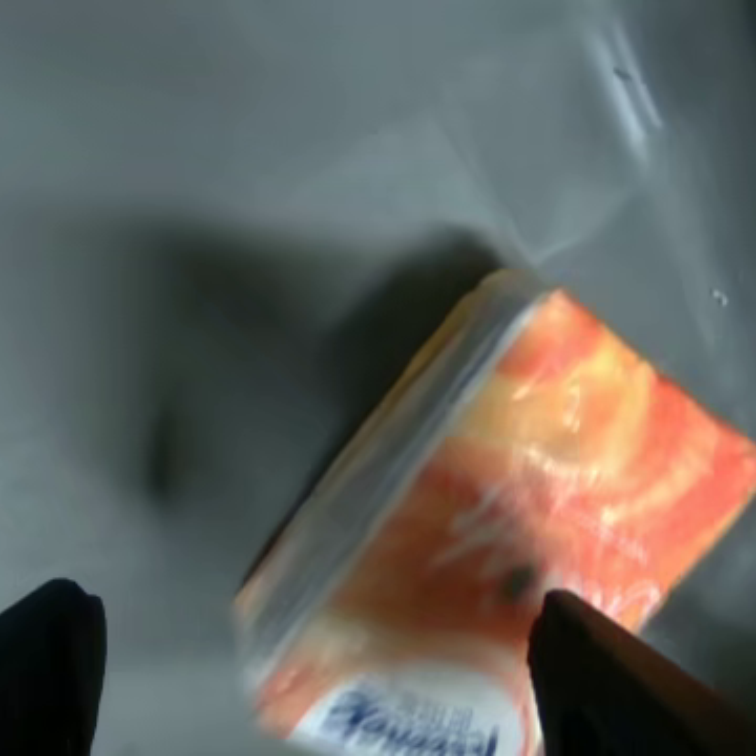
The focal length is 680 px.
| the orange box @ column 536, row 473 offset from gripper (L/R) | 3.4 cm to the right. |
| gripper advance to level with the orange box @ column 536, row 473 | 1.3 cm. |
